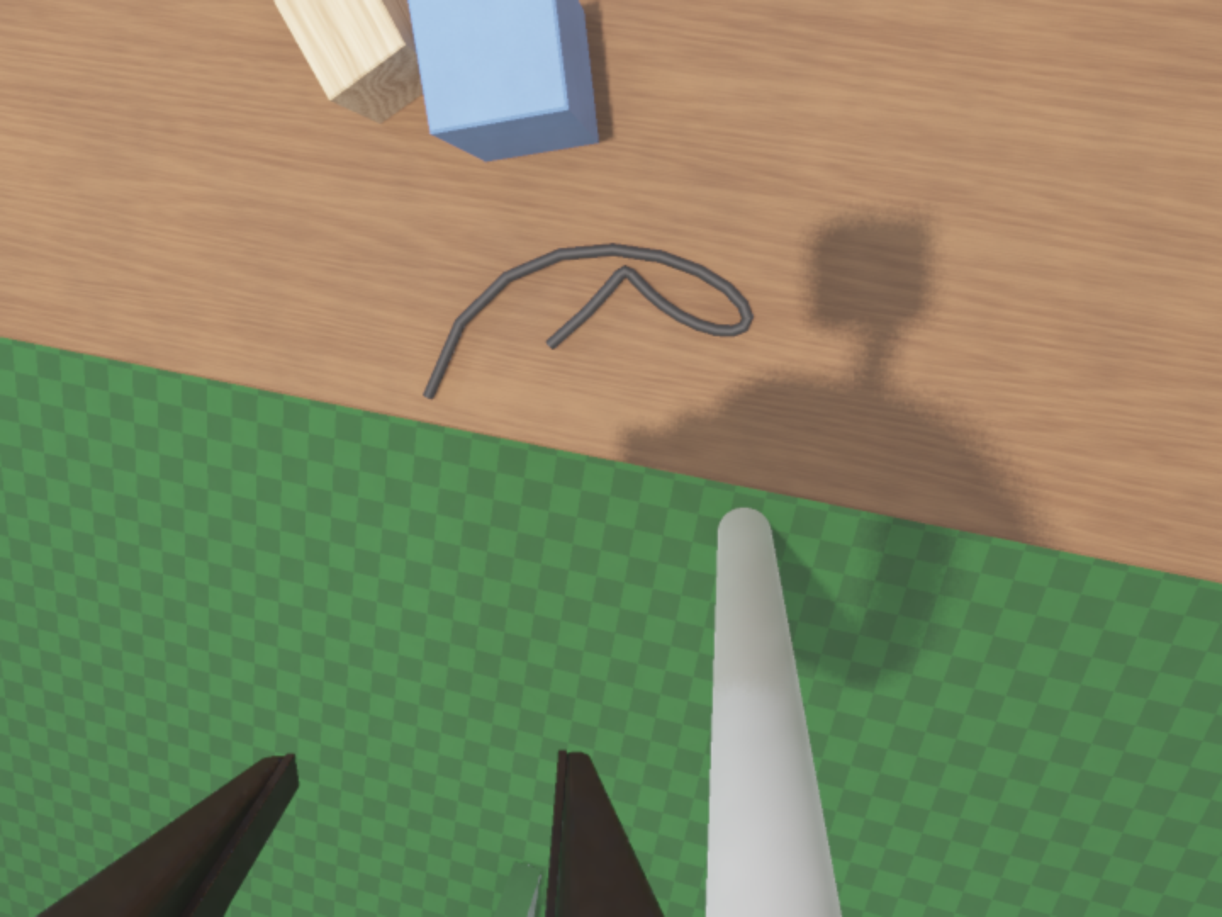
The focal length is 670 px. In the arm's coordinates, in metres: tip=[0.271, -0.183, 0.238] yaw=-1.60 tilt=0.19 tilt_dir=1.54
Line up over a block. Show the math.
Block: at (504, 75)
Spot straight below the gripper: (641, 420)
Gap right in the image ~ -0.046 m
Gap up in the image ~ 0.144 m
Image right, in the arm's axes = (cos(yaw), sin(yaw)) = (cos(-1.60), sin(-1.60)) = (-0.029, -1.000)
Image up, in the arm's axes = (-sin(yaw), cos(yaw)) = (1.000, -0.029)
Move = gap right * image right + gap up * image up = -0.046 * (-0.029, -1.000) + 0.144 * (1.000, -0.029) = (0.145, 0.042) m
Target = tip + move = (0.271, -0.183) + (0.145, 0.042) = (0.416, -0.141) m
Length of the move = sqrt(0.145**2 + 0.042**2) = 0.151 m
Lined up to begin with (within 0.02 m)? 0.151 >= 0.02, so no
